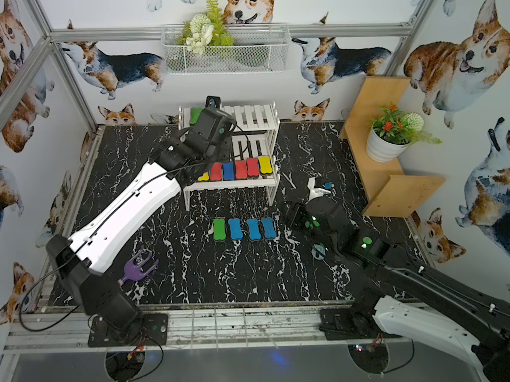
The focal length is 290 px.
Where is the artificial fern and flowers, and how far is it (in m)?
(201, 32), 0.807 m
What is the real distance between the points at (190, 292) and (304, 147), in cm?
68.7
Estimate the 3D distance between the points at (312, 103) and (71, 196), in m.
1.034
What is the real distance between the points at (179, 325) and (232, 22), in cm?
92.2
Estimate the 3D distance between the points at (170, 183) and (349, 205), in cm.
75.8
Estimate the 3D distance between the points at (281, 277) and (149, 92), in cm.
81.9
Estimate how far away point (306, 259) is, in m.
0.869
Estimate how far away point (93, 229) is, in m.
0.434
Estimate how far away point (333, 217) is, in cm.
56.5
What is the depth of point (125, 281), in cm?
83.1
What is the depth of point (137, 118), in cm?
125.6
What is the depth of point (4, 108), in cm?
70.5
